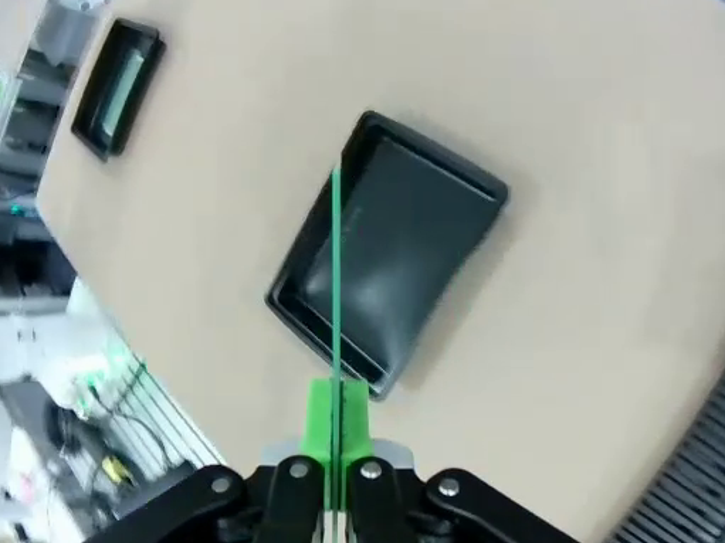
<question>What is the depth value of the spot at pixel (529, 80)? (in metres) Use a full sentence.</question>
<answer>Relative to the camera, the spot at pixel (529, 80) sits at a depth of 0.358 m.</answer>
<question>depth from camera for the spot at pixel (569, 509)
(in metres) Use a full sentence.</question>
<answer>Measured from the camera, the spot at pixel (569, 509) is 0.326 m away.</answer>
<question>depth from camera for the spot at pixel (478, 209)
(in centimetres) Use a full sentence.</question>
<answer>The spot at pixel (478, 209) is at a depth of 37.5 cm.</answer>
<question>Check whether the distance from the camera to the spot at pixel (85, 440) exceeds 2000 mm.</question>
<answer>No.</answer>
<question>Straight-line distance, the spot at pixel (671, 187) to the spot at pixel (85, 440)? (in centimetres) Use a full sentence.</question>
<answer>The vector from the spot at pixel (671, 187) to the spot at pixel (85, 440) has a length of 98.1 cm.</answer>
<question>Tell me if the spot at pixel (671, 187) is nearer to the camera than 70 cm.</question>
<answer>Yes.</answer>
